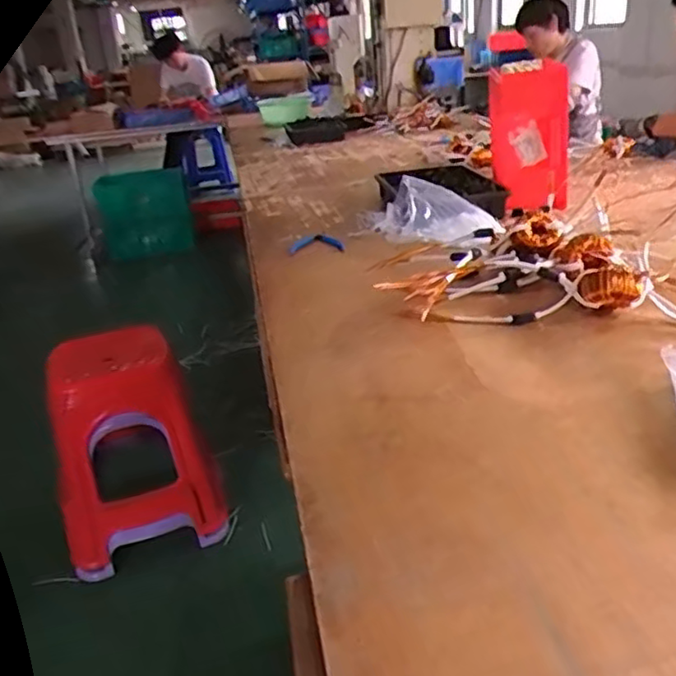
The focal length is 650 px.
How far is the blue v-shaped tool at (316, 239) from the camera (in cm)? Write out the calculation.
Edge pixels: (289, 249), (344, 247)
Actual size parallel to the image plane ≈ 11.8 cm
Size in the image = √((344 - 289)² + (249 - 247)²) = 55 px
Distance from the camera = focal length · actual size / size in the image = 650 · 11.8 / 55 = 139.5 cm
